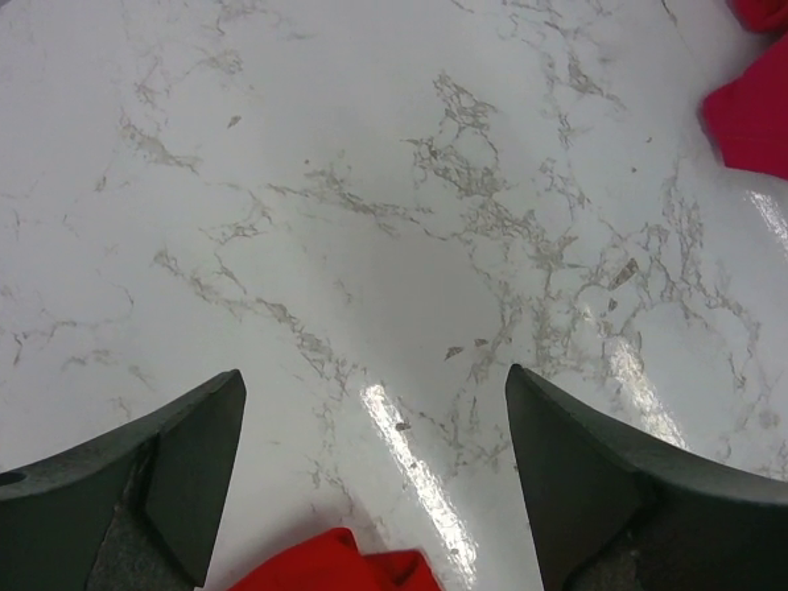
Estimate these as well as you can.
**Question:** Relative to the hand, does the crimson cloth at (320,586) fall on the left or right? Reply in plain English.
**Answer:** My answer: left.

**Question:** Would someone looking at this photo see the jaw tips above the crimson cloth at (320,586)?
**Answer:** Yes.

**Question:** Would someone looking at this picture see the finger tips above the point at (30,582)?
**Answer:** Yes.

